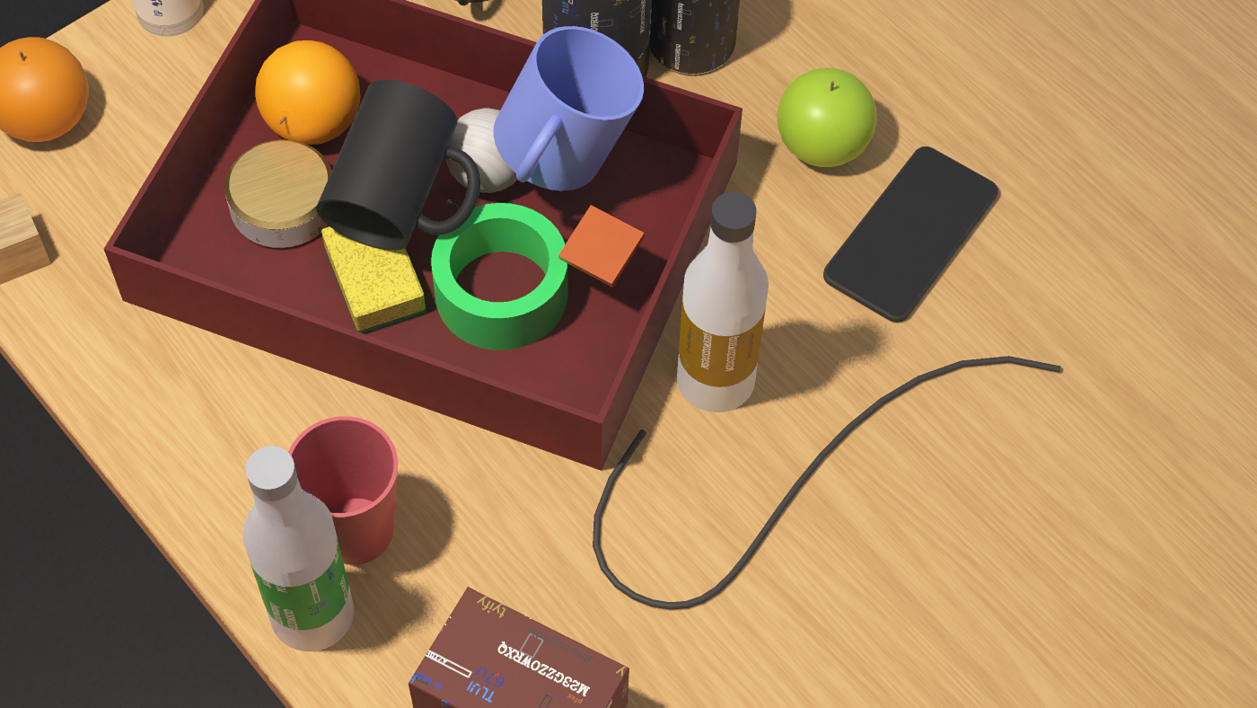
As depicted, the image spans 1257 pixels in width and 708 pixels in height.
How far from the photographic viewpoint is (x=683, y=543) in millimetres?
1545

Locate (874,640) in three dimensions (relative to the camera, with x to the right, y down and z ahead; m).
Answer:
(0.176, 0.205, 1.510)

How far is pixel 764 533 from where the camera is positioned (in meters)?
1.54

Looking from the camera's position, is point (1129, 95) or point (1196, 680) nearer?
point (1196, 680)

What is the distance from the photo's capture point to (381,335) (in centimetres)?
162.4

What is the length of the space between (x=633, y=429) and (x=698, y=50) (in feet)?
1.11

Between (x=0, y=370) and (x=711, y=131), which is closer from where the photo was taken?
(x=711, y=131)

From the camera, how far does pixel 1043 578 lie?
5.038 feet

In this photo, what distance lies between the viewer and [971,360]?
5.312ft

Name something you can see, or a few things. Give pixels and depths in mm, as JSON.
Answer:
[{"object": "cup", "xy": [351, 482], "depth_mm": 1536}, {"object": "tile", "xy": [602, 245], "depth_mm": 1598}]

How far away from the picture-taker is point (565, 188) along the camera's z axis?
1632 millimetres

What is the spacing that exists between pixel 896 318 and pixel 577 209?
0.880 feet

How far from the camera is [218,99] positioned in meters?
1.68

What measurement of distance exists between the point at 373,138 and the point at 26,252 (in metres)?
0.29

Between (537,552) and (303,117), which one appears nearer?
(537,552)

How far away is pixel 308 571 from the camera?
1.39m

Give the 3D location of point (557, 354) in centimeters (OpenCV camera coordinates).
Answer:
(-5.5, 0.0, 161.8)

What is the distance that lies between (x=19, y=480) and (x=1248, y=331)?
4.482ft
